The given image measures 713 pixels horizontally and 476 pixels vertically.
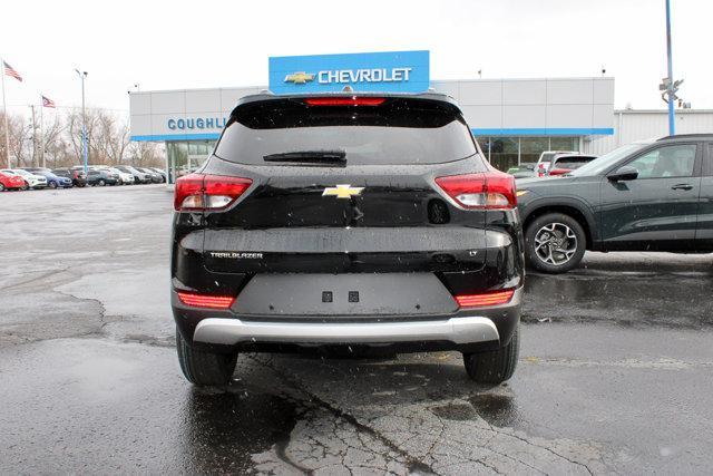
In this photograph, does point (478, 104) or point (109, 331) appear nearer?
point (109, 331)

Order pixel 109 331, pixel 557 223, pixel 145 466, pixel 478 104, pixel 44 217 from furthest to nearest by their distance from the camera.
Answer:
pixel 478 104 → pixel 44 217 → pixel 557 223 → pixel 109 331 → pixel 145 466

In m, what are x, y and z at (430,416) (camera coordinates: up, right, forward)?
(-0.97, 0.40, 3.27)

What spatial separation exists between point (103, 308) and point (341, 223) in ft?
12.7

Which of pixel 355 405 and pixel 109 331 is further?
pixel 109 331

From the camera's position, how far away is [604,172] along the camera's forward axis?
7.34 metres

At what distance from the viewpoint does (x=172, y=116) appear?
40156mm

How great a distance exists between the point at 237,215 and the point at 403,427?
139cm

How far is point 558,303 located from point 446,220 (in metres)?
3.41

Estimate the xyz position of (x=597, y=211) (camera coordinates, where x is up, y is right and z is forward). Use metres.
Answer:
(0.32, 2.90, 7.23)

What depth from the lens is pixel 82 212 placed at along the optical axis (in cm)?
1988

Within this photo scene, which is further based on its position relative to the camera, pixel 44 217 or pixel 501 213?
pixel 44 217

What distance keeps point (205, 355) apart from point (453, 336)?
4.89 ft

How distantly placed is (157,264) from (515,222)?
652 cm

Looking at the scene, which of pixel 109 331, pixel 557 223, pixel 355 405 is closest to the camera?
pixel 355 405

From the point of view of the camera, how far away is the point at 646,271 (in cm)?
777

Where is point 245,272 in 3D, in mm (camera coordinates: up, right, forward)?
(-171, -547, 2971)

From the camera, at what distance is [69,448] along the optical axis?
2938 mm

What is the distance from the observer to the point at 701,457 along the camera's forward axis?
2791mm

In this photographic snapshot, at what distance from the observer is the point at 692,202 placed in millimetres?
7102

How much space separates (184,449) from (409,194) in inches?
65.2

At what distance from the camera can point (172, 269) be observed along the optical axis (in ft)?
10.6

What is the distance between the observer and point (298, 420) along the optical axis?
3.22m
